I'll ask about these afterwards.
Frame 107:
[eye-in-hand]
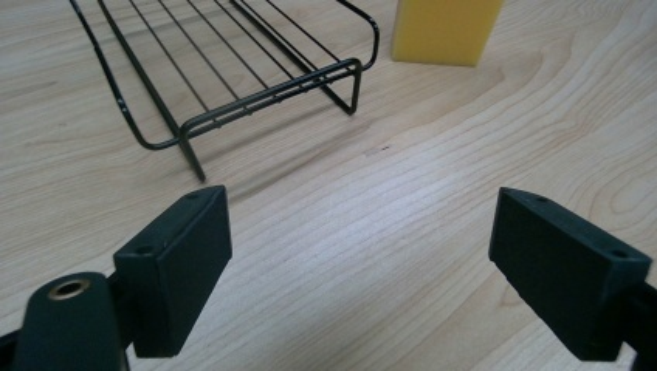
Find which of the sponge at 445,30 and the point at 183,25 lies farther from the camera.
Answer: the point at 183,25
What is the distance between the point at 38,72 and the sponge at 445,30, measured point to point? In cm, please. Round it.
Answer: approximately 30 centimetres
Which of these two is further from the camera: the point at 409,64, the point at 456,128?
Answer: the point at 409,64
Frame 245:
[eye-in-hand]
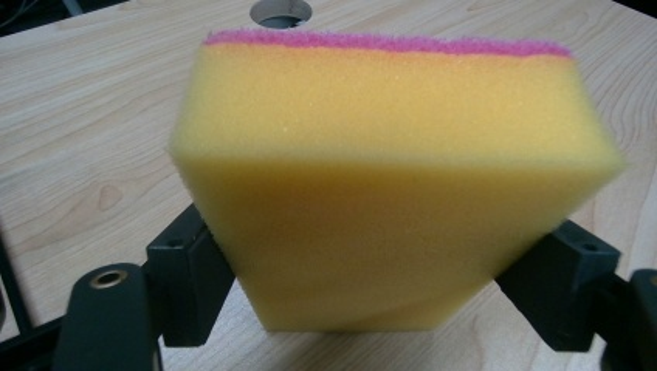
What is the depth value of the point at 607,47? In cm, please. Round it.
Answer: approximately 26 centimetres
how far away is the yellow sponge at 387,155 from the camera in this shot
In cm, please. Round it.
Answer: approximately 4 centimetres
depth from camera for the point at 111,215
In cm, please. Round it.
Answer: approximately 16 centimetres
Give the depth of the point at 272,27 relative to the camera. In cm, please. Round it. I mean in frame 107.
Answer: approximately 29 centimetres
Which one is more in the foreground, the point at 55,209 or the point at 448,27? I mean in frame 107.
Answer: the point at 55,209
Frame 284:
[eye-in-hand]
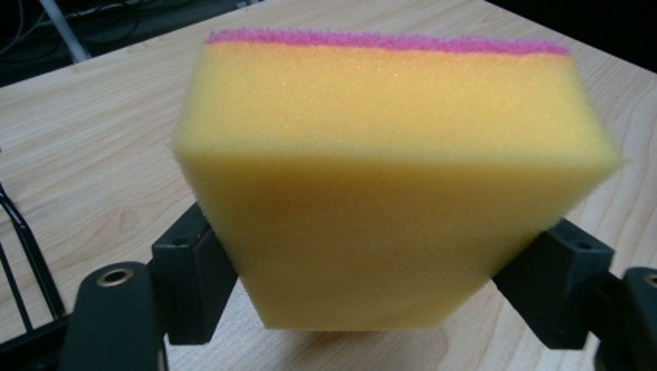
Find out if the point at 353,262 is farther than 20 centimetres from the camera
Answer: no
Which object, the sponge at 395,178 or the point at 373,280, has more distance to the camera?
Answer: the point at 373,280
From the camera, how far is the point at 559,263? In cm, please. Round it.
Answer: approximately 7 centimetres
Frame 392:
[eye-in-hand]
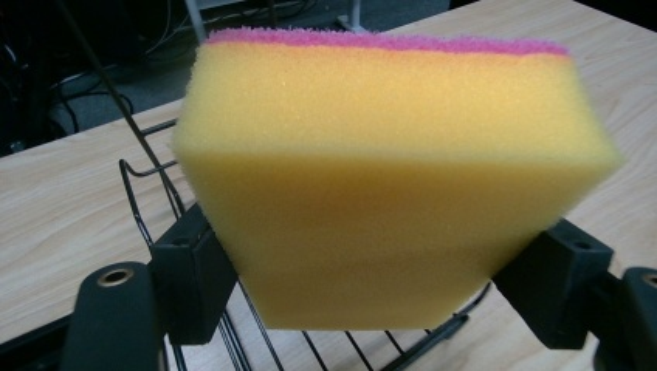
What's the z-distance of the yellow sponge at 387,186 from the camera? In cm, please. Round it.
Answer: approximately 5 centimetres
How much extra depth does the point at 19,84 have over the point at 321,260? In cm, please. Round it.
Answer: approximately 127 centimetres
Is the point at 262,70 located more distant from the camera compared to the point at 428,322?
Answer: no
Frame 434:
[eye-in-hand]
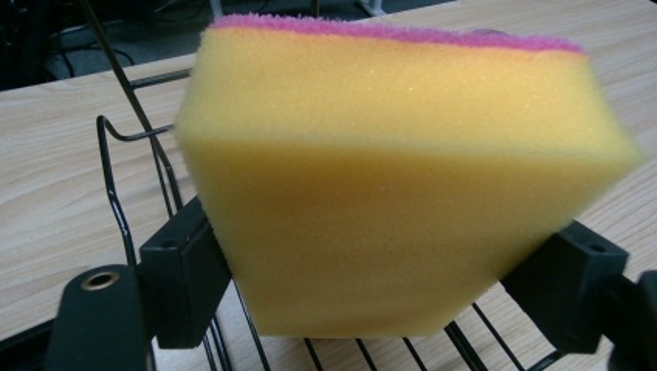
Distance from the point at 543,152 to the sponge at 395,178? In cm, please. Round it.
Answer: approximately 2 centimetres
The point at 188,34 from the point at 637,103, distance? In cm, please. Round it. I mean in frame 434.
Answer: approximately 156 centimetres
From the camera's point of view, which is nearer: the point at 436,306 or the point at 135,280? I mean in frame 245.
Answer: the point at 135,280
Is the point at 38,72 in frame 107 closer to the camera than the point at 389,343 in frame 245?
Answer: no
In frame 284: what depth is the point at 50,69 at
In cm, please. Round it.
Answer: approximately 129 centimetres
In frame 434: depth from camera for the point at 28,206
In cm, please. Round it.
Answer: approximately 20 centimetres
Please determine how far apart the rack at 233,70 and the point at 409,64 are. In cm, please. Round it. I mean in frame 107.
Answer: approximately 14 centimetres
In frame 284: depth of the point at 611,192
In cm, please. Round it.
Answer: approximately 22 centimetres
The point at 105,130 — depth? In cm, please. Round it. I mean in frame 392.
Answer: approximately 32 centimetres
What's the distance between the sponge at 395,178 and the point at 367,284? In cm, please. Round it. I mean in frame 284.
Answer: approximately 4 centimetres
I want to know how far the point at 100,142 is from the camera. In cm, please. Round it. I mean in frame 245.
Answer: approximately 19 centimetres
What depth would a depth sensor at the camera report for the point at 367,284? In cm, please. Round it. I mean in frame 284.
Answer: approximately 8 centimetres
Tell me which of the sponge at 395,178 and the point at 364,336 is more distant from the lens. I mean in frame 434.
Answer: the point at 364,336
